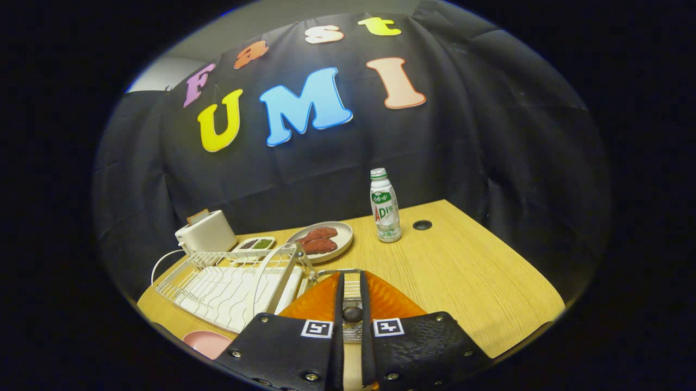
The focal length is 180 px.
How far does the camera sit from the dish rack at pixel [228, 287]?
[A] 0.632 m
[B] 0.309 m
[B] 0.309 m
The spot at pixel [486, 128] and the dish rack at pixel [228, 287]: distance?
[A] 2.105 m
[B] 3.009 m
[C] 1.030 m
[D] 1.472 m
[C] 1.030 m
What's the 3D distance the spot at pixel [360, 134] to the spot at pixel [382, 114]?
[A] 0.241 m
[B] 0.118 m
[B] 0.118 m
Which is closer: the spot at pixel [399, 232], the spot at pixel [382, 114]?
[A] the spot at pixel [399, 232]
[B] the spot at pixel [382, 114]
[A] the spot at pixel [399, 232]
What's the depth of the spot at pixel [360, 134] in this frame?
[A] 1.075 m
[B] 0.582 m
[B] 0.582 m
